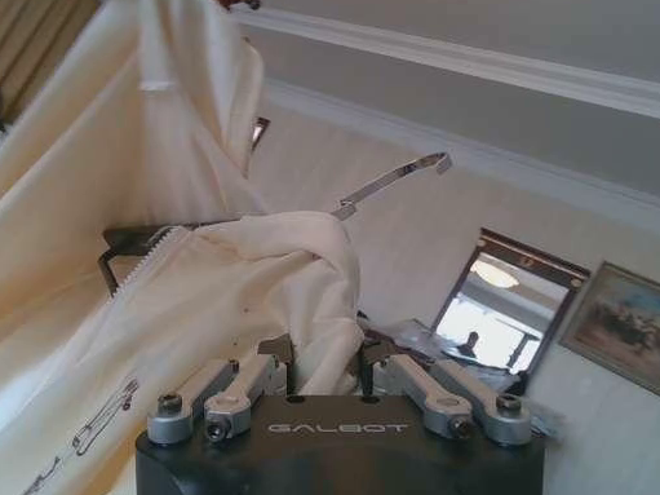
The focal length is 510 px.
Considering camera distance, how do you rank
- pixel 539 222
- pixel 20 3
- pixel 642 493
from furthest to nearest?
pixel 20 3 → pixel 539 222 → pixel 642 493

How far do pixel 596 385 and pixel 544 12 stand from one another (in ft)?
7.15

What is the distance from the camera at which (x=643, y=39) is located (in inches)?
91.11

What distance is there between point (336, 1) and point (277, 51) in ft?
3.58

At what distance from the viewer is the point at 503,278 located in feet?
11.65

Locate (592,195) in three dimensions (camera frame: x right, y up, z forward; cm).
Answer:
(177.2, 35.2, 352.8)

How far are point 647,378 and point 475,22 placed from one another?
7.484ft

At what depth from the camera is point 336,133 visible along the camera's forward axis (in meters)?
4.58

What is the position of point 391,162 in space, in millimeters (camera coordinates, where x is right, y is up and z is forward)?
(502, 701, 4176)

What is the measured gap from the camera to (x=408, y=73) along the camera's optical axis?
3434mm

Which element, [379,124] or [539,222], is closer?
[539,222]

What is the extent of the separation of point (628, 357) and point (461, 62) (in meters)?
2.04

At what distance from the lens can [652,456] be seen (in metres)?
2.97

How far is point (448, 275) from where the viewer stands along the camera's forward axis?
3759 millimetres

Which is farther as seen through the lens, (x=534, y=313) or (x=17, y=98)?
(x=17, y=98)

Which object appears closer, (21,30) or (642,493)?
(642,493)

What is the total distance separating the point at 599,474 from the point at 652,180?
1.76m

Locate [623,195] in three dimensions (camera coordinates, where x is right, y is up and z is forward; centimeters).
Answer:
(193.2, 34.3, 344.7)

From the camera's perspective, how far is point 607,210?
3461mm

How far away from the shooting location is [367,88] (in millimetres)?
4031

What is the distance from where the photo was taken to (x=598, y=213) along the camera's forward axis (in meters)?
3.48

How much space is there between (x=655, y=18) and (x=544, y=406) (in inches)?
87.92

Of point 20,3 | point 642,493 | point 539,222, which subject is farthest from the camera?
point 20,3
